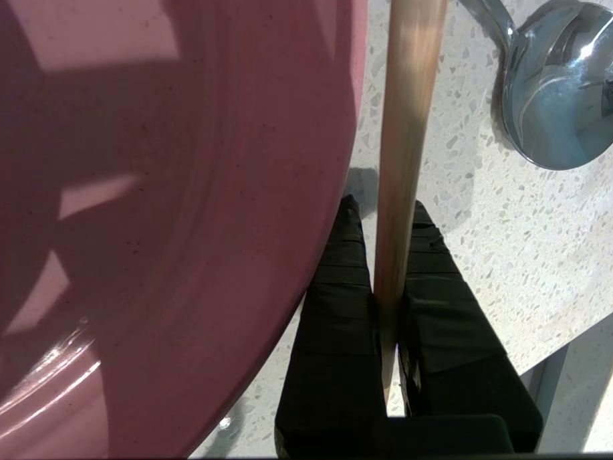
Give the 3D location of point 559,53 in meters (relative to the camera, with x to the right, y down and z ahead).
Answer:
(0.082, -0.058, 0.137)

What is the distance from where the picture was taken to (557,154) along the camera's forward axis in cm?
15.4

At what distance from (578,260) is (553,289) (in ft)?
0.07

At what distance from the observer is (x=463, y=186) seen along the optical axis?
151 millimetres

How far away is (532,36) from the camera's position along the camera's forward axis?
0.435ft

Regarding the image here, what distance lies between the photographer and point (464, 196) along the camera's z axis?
154mm

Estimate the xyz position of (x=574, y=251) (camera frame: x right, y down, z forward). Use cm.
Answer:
(13.4, 1.1, 20.9)

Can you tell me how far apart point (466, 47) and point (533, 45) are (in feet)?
0.09

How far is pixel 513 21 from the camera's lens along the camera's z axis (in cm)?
13.0

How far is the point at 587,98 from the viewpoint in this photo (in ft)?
0.48

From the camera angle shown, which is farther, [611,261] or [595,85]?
[611,261]

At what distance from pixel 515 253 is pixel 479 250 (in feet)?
0.08

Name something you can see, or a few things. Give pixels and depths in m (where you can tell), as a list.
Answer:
- pink dish (104, 222)
- speckled countertop (539, 255): 0.195 m
- chopsticks (408, 89)
- silver spoon (573, 89): 0.143 m

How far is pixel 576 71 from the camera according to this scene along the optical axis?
0.14 metres

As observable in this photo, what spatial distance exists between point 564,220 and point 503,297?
4.5 centimetres

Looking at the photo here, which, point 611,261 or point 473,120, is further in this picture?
point 611,261

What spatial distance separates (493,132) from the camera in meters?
0.15
